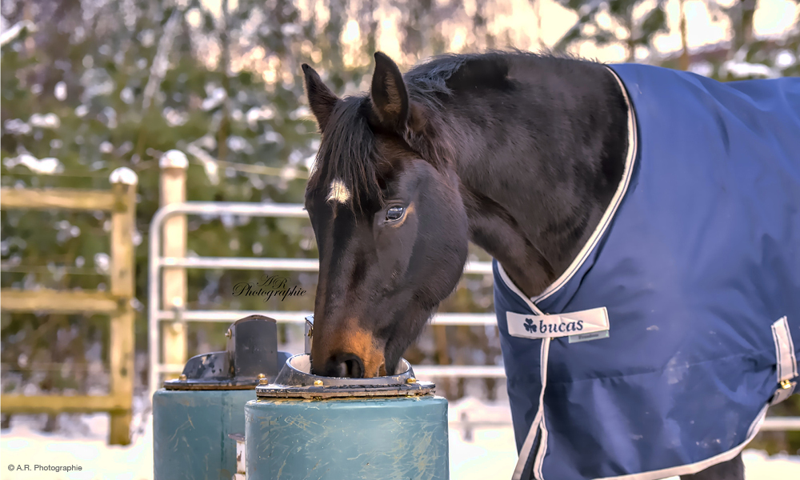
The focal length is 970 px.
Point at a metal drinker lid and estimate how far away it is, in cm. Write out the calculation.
Location: (337, 386)
Opposite edges: (255, 387), (434, 386)
Apparent size = √((434 - 255)² + (387 - 386)²) = 179 px
Actual size ≈ 40.2 cm
Depth = focal length · actual size / apparent size = 970 · 40.2 / 179 = 217.8 cm
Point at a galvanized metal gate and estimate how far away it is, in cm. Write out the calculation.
Location: (267, 266)
Opposite edges: (150, 264), (493, 324)
Apparent size = √((493 - 150)² + (324 - 264)²) = 348 px
Actual size ≈ 164.2 cm
Depth = focal length · actual size / apparent size = 970 · 164.2 / 348 = 457.7 cm
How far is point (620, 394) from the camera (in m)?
2.331
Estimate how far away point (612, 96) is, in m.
2.466
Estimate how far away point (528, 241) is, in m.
2.444
